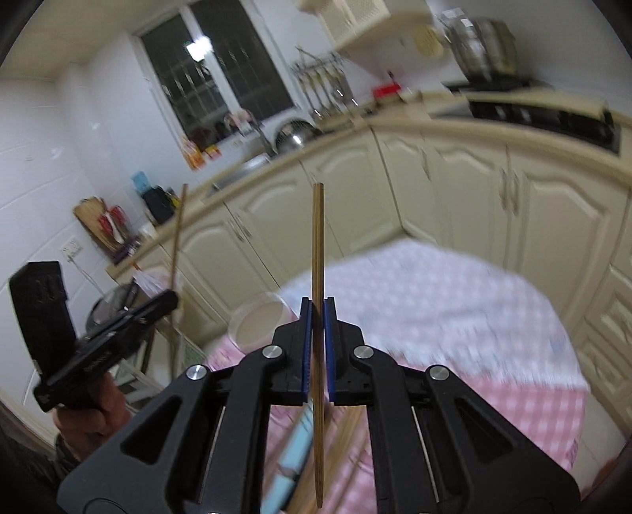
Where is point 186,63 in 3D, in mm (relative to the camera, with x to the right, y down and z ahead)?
(-950, -1299, 1200)

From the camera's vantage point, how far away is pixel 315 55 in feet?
4.513

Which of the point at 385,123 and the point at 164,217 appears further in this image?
the point at 164,217

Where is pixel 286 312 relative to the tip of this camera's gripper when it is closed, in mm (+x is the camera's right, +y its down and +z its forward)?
(-36, 40, 134)

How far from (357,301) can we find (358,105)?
5.017 feet

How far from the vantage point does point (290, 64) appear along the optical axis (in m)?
1.369

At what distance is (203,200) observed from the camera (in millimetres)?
1215

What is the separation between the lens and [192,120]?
141.5cm

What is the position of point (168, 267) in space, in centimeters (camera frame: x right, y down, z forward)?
(-81.3, 13.1, 114.0)

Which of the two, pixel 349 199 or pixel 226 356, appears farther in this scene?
pixel 349 199

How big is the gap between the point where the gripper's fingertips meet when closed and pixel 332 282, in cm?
30.4

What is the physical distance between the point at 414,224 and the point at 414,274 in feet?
3.546

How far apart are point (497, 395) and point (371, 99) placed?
1809 millimetres

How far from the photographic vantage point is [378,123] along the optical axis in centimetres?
109.0

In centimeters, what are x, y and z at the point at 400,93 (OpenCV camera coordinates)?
(56.0, -102.1, 137.4)

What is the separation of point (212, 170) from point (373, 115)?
113.6 cm

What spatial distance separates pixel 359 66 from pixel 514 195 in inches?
61.00

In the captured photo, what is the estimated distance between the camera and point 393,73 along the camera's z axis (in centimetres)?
143.3

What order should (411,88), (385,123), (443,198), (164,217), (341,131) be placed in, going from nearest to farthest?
1. (443,198)
2. (385,123)
3. (341,131)
4. (164,217)
5. (411,88)

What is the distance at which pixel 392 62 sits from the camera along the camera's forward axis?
134.1cm

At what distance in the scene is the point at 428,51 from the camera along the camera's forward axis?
979 millimetres

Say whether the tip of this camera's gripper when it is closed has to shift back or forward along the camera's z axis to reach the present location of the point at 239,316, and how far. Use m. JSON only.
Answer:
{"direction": "forward", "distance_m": 0.163}

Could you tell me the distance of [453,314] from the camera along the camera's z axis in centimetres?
27.5

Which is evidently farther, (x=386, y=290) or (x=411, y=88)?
(x=411, y=88)

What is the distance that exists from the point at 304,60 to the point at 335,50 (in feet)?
0.834

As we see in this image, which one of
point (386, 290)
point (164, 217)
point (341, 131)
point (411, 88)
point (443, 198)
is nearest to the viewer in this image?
point (386, 290)

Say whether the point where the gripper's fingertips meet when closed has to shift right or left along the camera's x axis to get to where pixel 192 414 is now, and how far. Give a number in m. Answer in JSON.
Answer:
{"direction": "left", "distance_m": 0.035}
